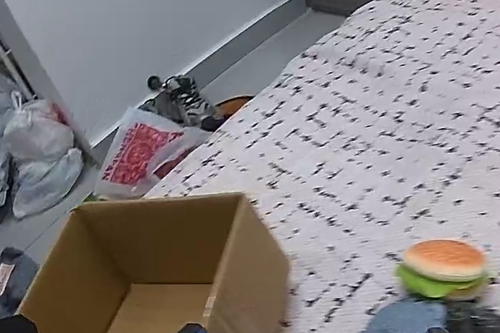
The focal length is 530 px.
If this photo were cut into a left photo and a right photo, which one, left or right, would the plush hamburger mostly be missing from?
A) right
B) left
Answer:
B
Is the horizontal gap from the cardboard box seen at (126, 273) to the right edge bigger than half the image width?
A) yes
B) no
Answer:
A
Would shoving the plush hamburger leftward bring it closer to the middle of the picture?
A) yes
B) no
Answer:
A
